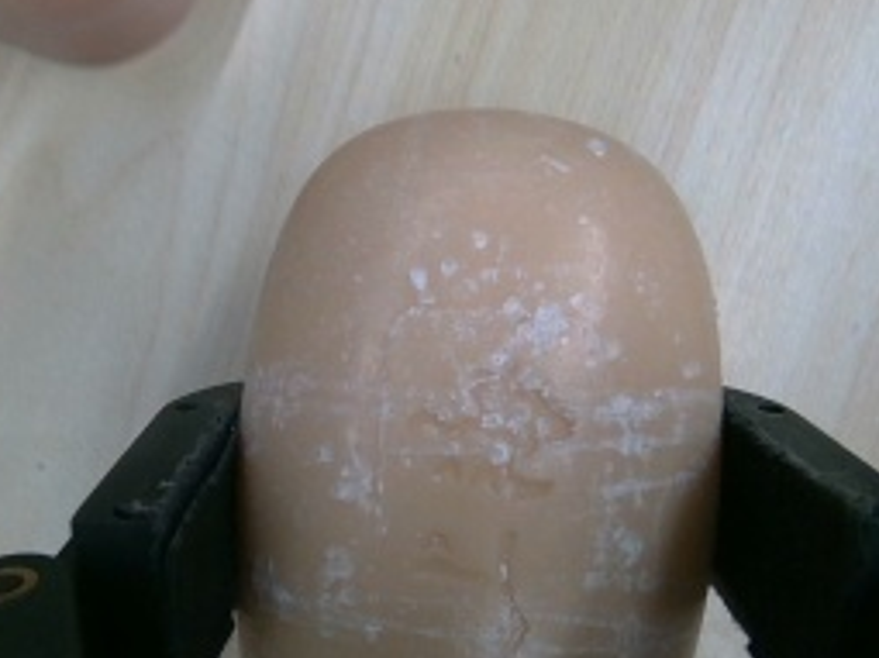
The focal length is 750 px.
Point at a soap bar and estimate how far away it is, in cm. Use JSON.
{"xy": [480, 411], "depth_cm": 7.2}
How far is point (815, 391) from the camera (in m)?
0.133
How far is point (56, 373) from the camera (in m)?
0.134
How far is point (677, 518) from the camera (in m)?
0.077
